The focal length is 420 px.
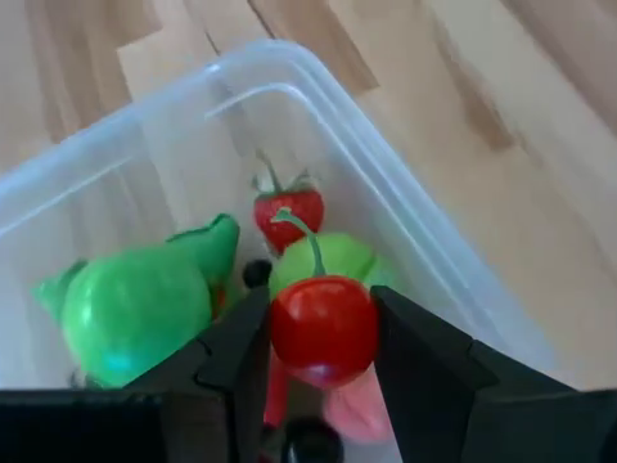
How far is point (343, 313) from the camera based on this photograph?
0.300ft

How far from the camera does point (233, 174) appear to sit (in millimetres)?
224

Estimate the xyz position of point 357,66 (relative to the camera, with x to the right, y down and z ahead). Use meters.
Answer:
(0.028, -0.096, 0.243)

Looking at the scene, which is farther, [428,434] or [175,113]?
[175,113]

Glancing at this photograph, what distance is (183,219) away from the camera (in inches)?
8.56

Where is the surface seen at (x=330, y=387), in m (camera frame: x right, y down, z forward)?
(0.005, 0.036, 0.095)

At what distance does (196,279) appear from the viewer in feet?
0.503

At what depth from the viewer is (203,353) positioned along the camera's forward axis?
0.218ft

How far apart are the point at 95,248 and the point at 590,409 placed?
0.224 m

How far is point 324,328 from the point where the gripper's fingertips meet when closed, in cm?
2.0

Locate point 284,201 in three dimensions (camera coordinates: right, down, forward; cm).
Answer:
(-1.1, -1.4, 18.8)

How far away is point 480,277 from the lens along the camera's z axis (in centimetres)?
19.7

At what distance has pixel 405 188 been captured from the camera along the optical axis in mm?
215

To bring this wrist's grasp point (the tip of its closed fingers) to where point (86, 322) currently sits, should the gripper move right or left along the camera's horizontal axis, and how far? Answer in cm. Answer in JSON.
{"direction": "left", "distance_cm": 7.7}

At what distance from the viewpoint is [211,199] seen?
0.722 ft

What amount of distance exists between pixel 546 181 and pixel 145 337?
0.648ft

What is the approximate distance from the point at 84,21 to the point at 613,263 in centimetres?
34.0

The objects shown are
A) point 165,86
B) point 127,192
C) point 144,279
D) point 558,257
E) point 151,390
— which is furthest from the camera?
point 165,86

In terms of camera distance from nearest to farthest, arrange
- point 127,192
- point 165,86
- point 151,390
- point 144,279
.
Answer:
point 151,390, point 144,279, point 127,192, point 165,86

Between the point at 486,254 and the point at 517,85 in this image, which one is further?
the point at 517,85

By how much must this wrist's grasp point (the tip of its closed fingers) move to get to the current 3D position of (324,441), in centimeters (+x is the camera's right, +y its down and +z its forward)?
(0.1, 6.2, 5.3)

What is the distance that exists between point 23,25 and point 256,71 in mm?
174

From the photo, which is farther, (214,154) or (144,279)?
(214,154)

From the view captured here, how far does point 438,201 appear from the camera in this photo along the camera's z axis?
8.32 inches

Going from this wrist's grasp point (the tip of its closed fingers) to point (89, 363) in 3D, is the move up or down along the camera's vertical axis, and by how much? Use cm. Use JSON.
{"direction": "down", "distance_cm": 2.4}

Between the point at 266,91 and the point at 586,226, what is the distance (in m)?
0.179

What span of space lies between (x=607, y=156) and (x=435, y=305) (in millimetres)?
118
